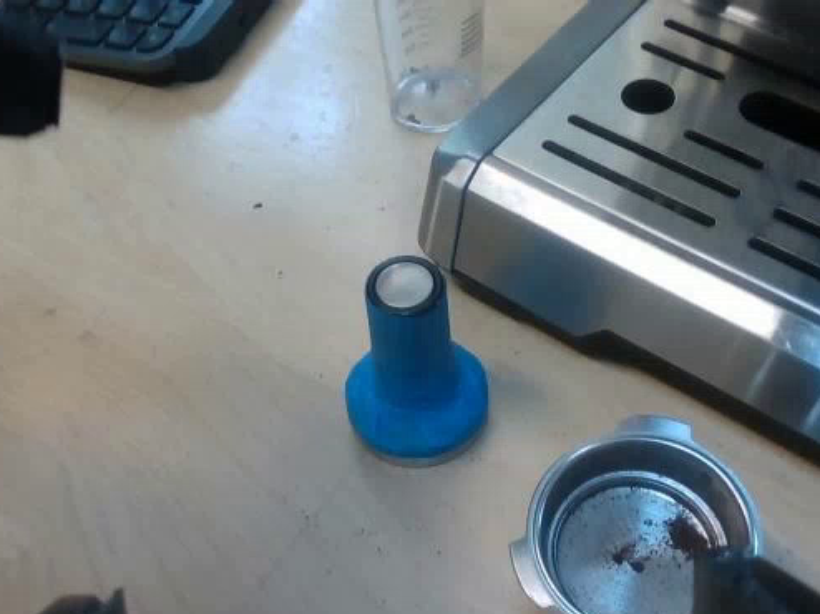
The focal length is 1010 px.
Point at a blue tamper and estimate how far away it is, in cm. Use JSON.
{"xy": [414, 374], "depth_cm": 32.9}
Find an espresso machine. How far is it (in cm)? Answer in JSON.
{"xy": [709, 183], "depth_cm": 34.3}
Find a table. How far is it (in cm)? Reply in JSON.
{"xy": [176, 497], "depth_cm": 35.6}
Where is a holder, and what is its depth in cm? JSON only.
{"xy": [643, 538], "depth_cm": 28.4}
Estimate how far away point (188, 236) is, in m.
0.423
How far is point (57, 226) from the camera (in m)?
0.431
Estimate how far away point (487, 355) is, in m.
0.378
